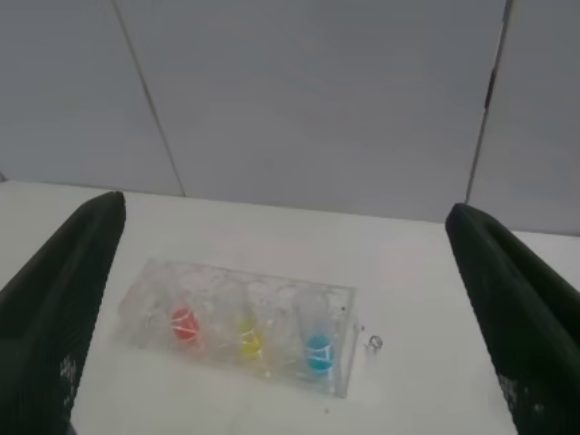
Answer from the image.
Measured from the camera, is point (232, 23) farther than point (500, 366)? Yes
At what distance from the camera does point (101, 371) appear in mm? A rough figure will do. Looks like 472 millimetres.
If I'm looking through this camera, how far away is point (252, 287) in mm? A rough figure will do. Approximately 453 millimetres.
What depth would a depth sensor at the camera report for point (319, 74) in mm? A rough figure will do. Approximately 478 millimetres.
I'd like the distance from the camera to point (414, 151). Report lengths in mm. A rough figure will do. The depth is 516 millimetres.
